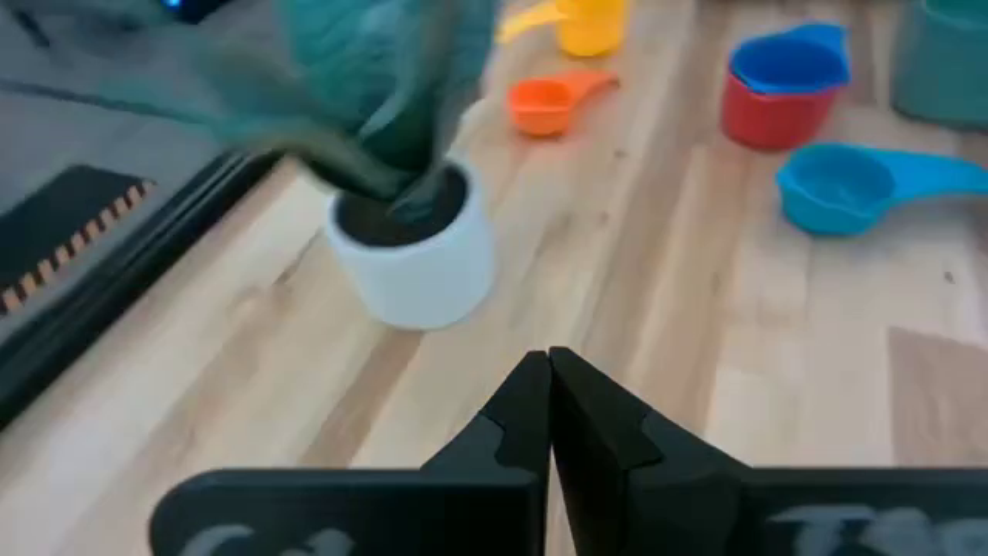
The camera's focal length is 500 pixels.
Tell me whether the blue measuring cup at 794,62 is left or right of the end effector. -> The answer is right.
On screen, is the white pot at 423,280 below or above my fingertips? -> In the photo, the white pot at 423,280 is above the fingertips.
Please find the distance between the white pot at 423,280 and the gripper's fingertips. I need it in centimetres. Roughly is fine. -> It's 19 centimeters.
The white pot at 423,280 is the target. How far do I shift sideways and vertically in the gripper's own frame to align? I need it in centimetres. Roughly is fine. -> Shift 5 centimeters left and 4 centimeters down.
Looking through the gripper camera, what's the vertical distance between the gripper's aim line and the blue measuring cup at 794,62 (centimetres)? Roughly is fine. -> Estimate: 9 centimeters up.
